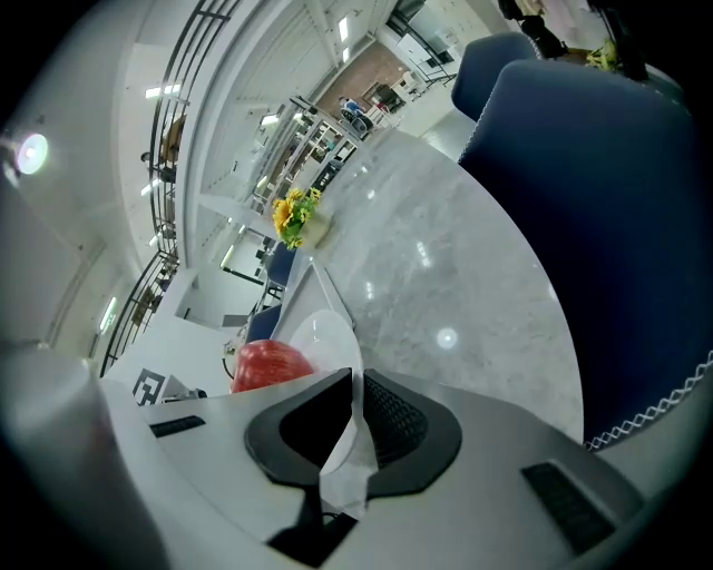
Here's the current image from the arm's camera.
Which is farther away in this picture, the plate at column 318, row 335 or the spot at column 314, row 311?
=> spot at column 314, row 311
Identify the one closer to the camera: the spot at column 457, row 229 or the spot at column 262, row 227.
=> spot at column 457, row 229
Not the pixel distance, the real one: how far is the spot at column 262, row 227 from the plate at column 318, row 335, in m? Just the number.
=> 3.275
